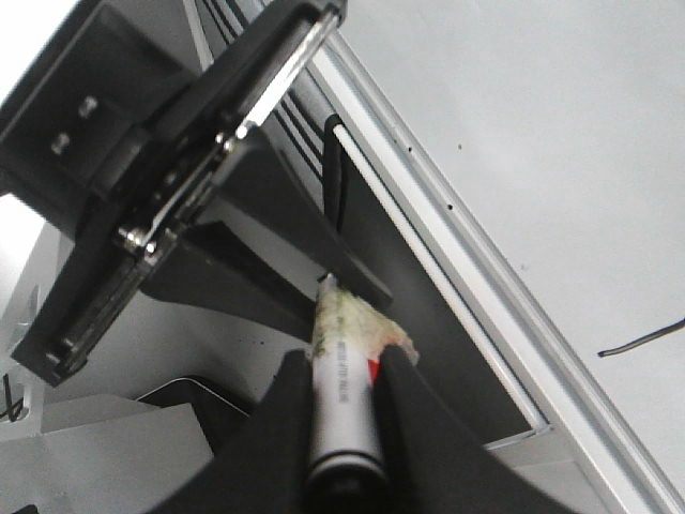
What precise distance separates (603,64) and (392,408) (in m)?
0.157

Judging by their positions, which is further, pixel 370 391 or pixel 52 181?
pixel 52 181

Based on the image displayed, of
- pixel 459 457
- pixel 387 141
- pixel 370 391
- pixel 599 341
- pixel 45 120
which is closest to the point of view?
pixel 459 457

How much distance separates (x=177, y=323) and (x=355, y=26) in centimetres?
95.3

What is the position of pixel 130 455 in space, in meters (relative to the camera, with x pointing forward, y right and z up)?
(0.638, -0.262, -0.253)

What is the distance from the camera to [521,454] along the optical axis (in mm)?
400

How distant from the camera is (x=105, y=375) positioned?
3.642 feet

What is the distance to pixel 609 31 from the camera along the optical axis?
179 millimetres

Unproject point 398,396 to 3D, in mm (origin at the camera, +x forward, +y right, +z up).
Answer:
(90, 9, -26)

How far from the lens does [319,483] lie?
79 mm

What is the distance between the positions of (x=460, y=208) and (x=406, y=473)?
0.259 m

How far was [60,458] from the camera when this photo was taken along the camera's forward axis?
52.9 cm

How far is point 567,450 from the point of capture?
322 millimetres

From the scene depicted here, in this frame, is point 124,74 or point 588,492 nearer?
point 124,74

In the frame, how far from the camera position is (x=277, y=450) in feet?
0.245

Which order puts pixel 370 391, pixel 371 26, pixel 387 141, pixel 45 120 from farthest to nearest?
pixel 387 141 → pixel 371 26 → pixel 45 120 → pixel 370 391

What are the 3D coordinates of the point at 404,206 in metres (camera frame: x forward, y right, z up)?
(0.386, 0.042, 0.029)

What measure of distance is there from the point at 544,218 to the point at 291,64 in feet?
0.482

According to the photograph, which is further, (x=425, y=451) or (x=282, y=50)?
(x=282, y=50)

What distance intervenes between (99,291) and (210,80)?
0.072 m

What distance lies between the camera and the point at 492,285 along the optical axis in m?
0.340

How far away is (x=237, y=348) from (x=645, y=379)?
39.07 inches

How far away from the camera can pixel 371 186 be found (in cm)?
44.9
